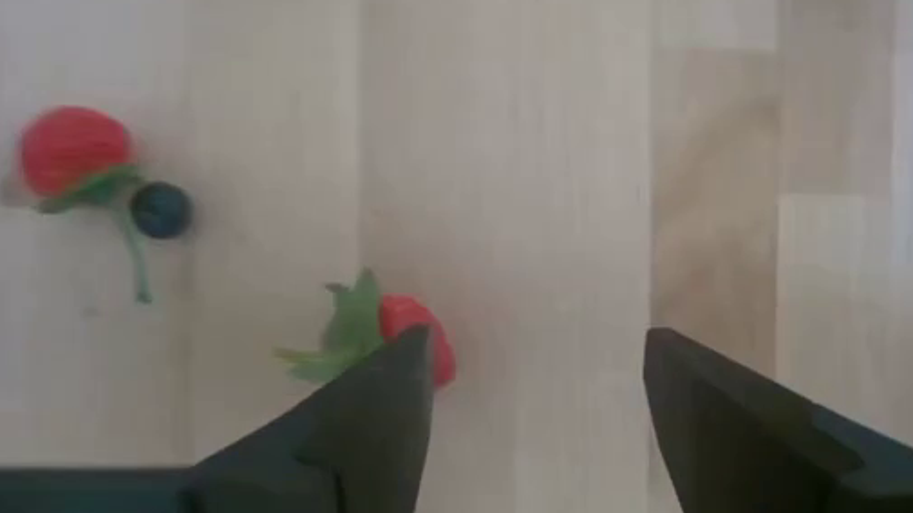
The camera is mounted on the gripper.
L/R of the strawberry @ 373,317 w.r.t. gripper ... left
forward TCP travel left to the small dark ball @ 161,205 (cm) ... 6.0
the small dark ball @ 161,205 horizontal side vs hand ... left
vertical end effector jog to the small dark ball @ 161,205 in wrist frame (cm; count up as positive) ... 1.5
the strawberry @ 373,317 forward separation from the gripper tips along the gripper's axis (cm) ... 6.6
